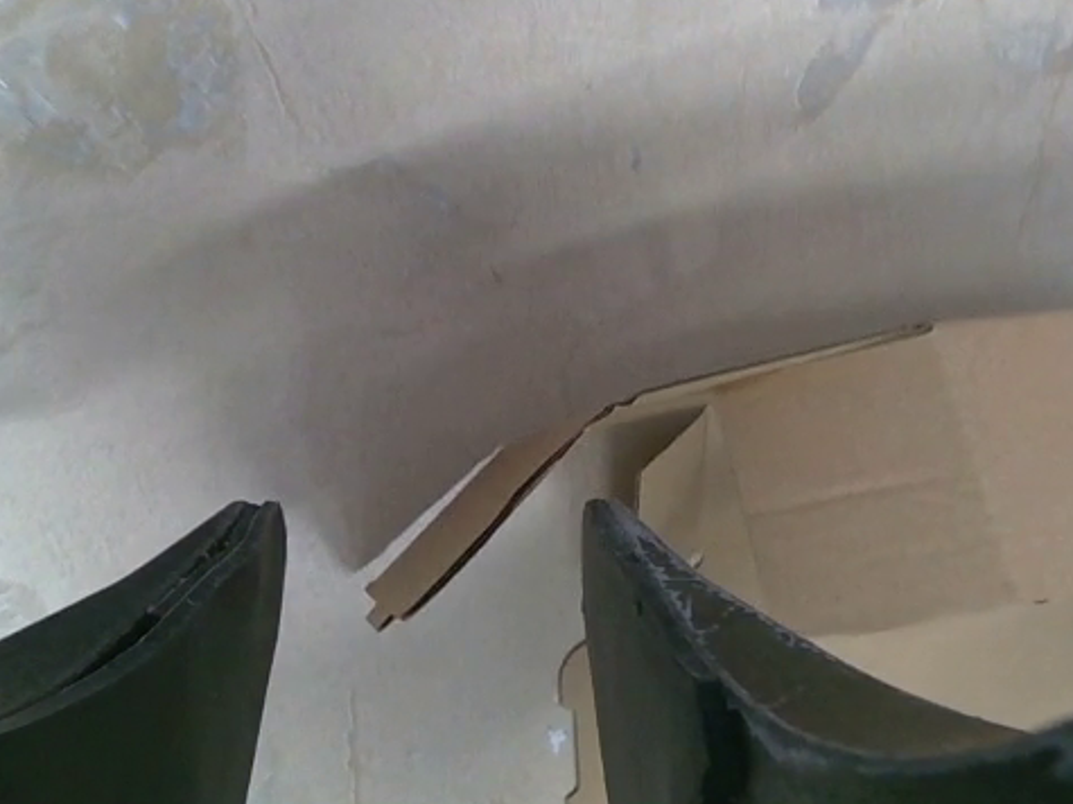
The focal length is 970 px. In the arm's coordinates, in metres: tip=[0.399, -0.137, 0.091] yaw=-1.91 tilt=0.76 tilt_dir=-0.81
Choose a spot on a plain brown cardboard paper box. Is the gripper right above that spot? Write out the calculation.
Plain brown cardboard paper box: at (1006, 497)
Spot straight below the gripper: (306, 418)
Offset right in the image ≈ 0.090 m
Offset up in the image ≈ 0.001 m
Image right, in the arm's axes = (cos(yaw), sin(yaw)) = (cos(-1.91), sin(-1.91)) = (-0.333, -0.943)
Image up, in the arm's axes = (-sin(yaw), cos(yaw)) = (0.943, -0.333)
Move = offset right × image right + offset up × image up = 0.090 × (-0.333, -0.943) + 0.001 × (0.943, -0.333) = (-0.029, -0.085) m
New position = tip + move = (0.399, -0.137) + (-0.029, -0.085) = (0.370, -0.222) m
Distance to move = √((-0.029)² + (-0.085)²) = 0.090 m
Lined up (within 0.02 m)? 0.090 ≥ 0.02, so no
